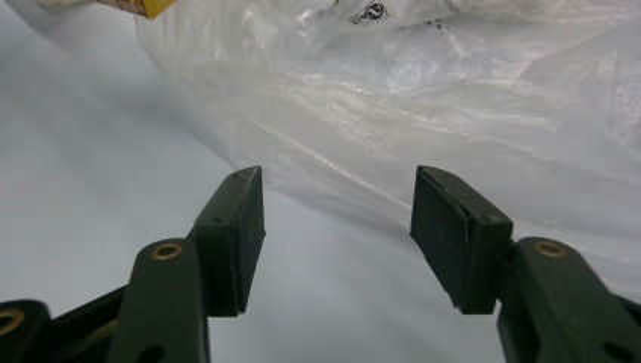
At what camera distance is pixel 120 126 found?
0.724ft

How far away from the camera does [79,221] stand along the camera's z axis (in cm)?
19.3

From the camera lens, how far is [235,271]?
0.07 meters

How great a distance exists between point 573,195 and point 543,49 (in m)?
0.08

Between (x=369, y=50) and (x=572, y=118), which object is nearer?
(x=572, y=118)

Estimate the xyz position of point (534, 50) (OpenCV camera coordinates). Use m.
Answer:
(0.115, -0.070, 0.174)

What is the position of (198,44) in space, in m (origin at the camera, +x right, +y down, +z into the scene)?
(-0.089, -0.101, 0.242)

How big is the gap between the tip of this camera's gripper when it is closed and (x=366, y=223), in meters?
0.05

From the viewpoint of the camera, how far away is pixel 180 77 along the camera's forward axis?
230 mm

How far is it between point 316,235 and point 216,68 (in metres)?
0.14

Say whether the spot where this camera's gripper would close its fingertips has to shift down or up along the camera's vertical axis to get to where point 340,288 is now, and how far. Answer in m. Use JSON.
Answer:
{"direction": "down", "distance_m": 0.042}

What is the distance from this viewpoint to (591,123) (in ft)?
0.51

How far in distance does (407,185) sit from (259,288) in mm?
87

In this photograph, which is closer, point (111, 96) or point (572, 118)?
point (572, 118)

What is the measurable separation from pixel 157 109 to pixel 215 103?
0.04 metres

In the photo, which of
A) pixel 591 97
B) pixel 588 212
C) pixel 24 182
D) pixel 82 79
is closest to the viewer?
pixel 588 212

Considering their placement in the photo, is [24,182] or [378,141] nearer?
[378,141]

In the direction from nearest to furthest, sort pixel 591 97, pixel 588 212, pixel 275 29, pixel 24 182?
1. pixel 588 212
2. pixel 591 97
3. pixel 275 29
4. pixel 24 182

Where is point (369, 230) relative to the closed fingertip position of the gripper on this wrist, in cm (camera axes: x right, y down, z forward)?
(1.5, 1.7, 4.5)

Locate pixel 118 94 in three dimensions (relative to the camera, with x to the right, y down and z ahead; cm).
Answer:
(-14.5, -6.2, 23.5)

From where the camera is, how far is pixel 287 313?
148mm

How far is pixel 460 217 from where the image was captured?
0.255 ft

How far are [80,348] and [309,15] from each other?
0.18m

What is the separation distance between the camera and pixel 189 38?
247 millimetres

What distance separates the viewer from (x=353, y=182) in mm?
170

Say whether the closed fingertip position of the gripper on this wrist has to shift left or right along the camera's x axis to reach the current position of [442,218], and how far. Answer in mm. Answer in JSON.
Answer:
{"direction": "right", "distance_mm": 24}

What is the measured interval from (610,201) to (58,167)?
0.31 m
